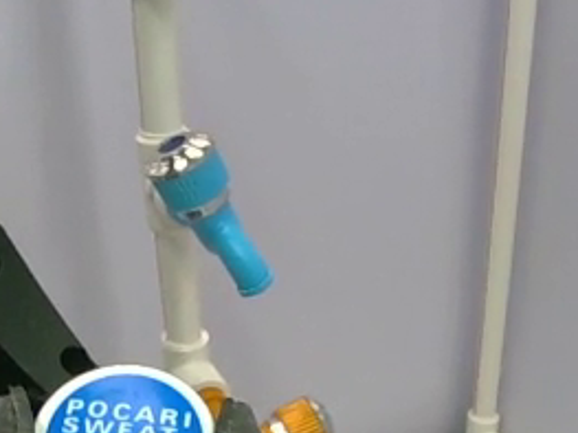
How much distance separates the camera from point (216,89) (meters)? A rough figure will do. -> 0.73
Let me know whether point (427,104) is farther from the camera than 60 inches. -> Nope
